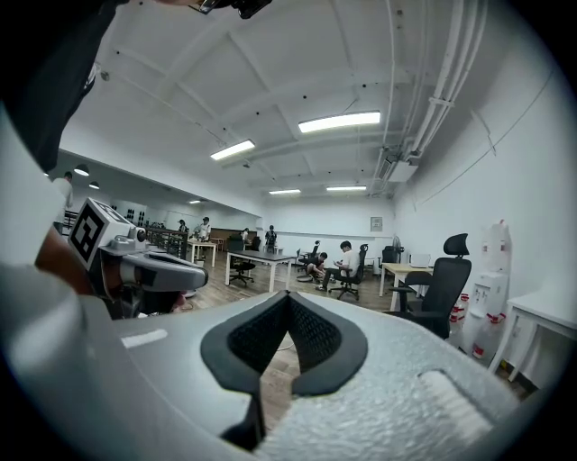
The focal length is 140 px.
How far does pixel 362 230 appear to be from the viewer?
4.656m

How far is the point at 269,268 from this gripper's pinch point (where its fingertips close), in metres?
4.907

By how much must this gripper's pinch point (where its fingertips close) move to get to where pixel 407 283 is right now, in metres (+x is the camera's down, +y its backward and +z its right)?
(0.641, -1.209, 1.499)

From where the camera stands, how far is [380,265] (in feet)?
13.078

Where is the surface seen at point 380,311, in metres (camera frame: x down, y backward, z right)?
(1.376, -1.790, 1.521)

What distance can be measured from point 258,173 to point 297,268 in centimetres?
377.9

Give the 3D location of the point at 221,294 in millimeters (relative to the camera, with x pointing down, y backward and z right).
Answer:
(1204, -2161, -1186)

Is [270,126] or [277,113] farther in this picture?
[270,126]

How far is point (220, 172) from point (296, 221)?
3496mm

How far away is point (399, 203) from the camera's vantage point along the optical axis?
3.607 meters

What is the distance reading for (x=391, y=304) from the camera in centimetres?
166.0

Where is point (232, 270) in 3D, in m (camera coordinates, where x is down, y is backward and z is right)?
(1.255, -3.738, -1.623)

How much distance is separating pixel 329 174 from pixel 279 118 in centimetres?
244.1

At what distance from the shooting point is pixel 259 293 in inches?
96.27

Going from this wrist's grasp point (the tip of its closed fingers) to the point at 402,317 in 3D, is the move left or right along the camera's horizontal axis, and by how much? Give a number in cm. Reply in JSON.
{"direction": "right", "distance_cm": 103.1}

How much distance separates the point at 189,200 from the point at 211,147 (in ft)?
11.028

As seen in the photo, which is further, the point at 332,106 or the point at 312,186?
the point at 312,186

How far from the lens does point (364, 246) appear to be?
260.4 centimetres

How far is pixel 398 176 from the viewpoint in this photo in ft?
8.585

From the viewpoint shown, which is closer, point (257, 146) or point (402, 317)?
point (402, 317)

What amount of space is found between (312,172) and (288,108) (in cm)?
219.0

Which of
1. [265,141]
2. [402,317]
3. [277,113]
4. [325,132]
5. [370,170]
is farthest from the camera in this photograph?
[370,170]

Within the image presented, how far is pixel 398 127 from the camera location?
185.7cm

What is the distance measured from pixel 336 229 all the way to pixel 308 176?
2.243 metres

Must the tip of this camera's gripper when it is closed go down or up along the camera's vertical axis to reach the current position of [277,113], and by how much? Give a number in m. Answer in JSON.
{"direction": "up", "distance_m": 2.372}

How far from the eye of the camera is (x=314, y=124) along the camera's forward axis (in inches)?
66.39

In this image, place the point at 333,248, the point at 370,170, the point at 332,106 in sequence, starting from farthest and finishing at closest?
the point at 333,248 → the point at 370,170 → the point at 332,106
